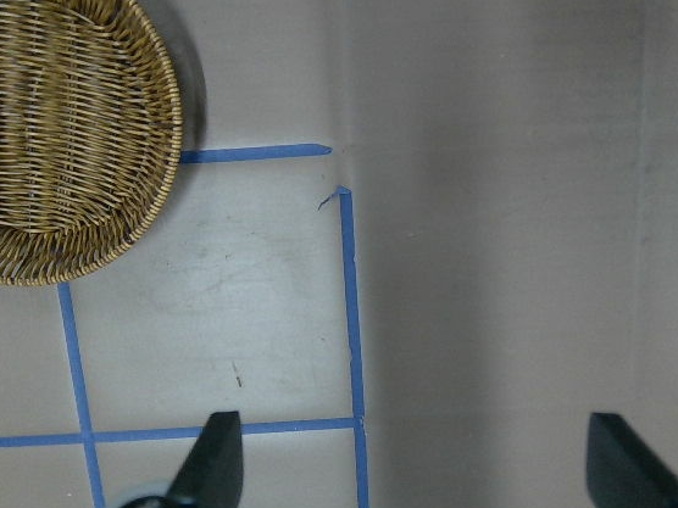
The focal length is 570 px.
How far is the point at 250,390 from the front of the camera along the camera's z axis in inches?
19.61

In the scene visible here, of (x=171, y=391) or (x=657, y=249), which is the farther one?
(x=171, y=391)

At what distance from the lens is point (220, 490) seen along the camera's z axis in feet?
0.390

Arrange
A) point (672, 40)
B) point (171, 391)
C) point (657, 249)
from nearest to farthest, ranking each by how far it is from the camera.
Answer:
point (672, 40) < point (657, 249) < point (171, 391)

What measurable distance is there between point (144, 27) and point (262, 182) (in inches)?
5.42

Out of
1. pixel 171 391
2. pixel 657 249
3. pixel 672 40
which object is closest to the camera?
pixel 672 40

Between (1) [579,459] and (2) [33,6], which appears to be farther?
(1) [579,459]

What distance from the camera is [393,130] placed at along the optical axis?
1.454ft

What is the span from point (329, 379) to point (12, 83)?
0.341 meters

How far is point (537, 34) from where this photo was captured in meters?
0.423

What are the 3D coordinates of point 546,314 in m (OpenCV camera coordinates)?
(0.175, 0.051, 0.475)

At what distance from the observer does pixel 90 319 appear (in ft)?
1.597

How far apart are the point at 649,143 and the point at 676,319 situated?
0.153 m

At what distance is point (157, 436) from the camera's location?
1.675 feet

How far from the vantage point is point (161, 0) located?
42.7 cm

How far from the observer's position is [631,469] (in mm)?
111

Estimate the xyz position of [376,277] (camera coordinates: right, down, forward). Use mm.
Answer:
(31, 19, 471)

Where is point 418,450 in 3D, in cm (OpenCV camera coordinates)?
(7.1, 17.4, 50.7)

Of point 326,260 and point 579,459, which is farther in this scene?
point 579,459

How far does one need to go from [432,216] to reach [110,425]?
33.3 centimetres

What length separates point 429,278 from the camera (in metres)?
0.470

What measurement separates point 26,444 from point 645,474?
0.544 meters

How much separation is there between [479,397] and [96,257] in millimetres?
334
